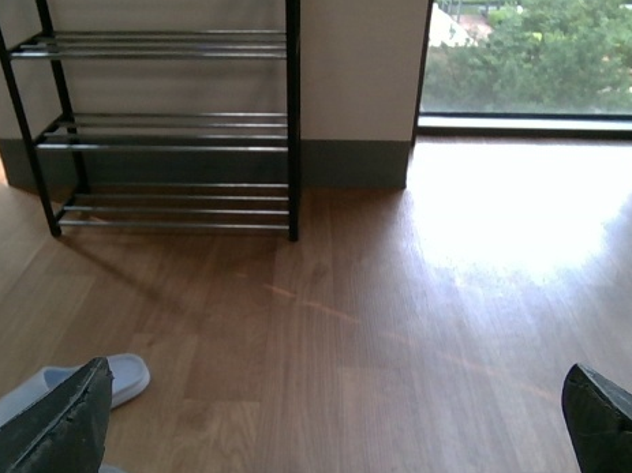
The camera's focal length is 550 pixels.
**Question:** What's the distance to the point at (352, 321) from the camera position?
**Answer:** I'd estimate 889 mm.

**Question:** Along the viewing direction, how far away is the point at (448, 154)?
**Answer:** It's roughly 1501 mm from the lens.

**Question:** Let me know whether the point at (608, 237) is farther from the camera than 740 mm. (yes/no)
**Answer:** Yes.

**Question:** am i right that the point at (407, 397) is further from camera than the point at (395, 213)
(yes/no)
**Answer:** No.

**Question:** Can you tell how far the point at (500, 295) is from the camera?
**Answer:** About 959 mm from the camera.

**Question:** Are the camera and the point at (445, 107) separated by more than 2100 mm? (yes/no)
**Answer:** No.

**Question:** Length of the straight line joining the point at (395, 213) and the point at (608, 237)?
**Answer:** Approximately 434 mm.

